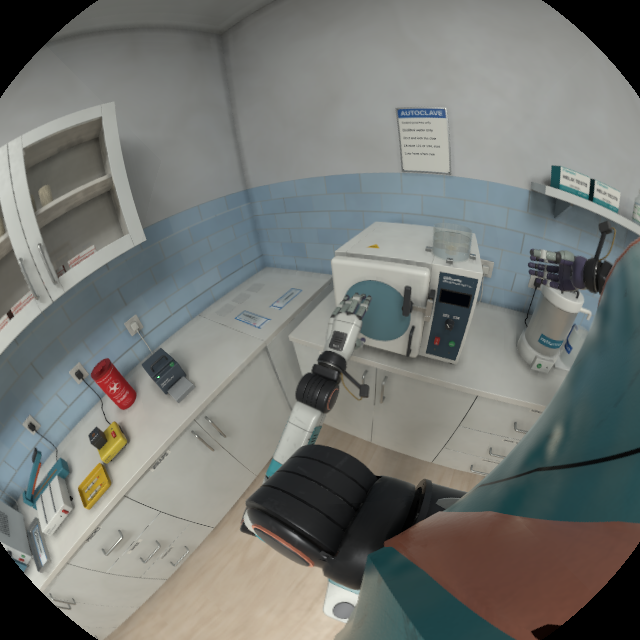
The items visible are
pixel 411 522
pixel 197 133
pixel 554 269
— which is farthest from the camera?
pixel 197 133

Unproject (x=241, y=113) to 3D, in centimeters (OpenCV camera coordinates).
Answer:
(-48.8, -128.3, 100.1)

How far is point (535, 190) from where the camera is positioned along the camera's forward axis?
532mm

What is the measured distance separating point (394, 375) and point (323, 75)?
1423mm

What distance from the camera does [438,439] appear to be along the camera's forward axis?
92.6cm

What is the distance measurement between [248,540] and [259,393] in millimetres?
957

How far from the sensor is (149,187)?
817 mm

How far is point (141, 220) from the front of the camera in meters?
0.84

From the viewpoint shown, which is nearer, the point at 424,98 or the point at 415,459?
the point at 424,98

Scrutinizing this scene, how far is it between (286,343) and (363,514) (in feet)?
3.44

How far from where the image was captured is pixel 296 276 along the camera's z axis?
4.881ft

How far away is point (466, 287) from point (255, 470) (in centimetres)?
138.4

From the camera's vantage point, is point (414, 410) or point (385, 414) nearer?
point (414, 410)

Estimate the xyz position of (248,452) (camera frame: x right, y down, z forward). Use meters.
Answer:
(-0.379, 0.702, 1.069)

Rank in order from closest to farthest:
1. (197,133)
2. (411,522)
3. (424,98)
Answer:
(411,522), (424,98), (197,133)

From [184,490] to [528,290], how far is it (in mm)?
1838

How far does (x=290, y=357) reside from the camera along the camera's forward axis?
121.2 centimetres

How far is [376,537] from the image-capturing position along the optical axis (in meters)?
0.10

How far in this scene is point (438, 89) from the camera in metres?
0.54

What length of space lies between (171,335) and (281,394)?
71.4 cm

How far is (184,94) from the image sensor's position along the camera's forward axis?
710mm

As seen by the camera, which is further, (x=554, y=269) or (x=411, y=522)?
(x=554, y=269)

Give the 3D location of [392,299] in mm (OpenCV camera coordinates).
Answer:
(214, -61, 670)
